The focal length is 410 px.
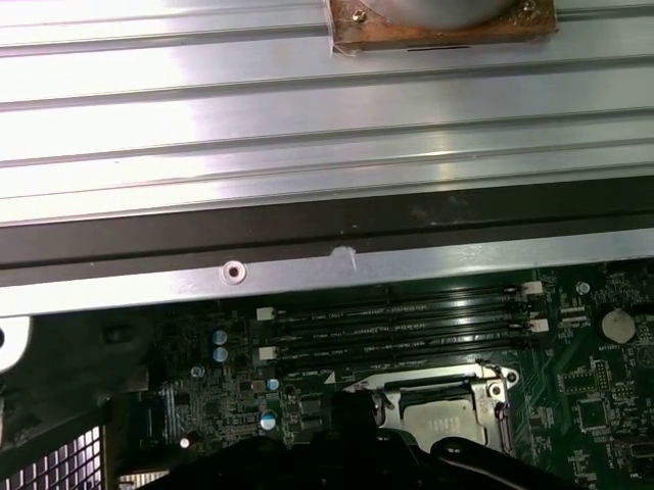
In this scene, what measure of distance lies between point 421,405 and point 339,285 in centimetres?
16.3

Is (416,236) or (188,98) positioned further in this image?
(188,98)

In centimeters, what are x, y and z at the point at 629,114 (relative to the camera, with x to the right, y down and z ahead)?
(21.6, -9.6, 28.4)

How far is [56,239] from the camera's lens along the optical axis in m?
0.08

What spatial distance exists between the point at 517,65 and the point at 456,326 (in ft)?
0.63

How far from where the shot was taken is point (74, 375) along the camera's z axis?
0.13 m

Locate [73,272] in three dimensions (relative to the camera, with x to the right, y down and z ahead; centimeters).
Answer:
(-5.2, 0.4, 8.3)

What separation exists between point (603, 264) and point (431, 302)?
11.1 centimetres

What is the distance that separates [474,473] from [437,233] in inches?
2.37

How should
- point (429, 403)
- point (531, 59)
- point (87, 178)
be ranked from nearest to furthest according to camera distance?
point (429, 403), point (87, 178), point (531, 59)

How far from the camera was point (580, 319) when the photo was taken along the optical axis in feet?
0.79

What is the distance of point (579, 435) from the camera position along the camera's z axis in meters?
0.23

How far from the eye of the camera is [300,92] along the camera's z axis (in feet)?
0.91

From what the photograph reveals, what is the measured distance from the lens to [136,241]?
8.3 cm

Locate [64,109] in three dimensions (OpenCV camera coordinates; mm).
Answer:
(-172, -93, 264)

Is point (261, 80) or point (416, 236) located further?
point (261, 80)

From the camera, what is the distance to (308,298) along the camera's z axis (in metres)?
0.23

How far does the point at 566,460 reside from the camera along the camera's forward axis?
22.8cm

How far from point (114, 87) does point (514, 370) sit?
1.020 feet

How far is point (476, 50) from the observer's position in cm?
28.5

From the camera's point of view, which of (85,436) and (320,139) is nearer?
(85,436)

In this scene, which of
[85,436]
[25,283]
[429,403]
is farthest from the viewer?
[429,403]

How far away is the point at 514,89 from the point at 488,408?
215 mm
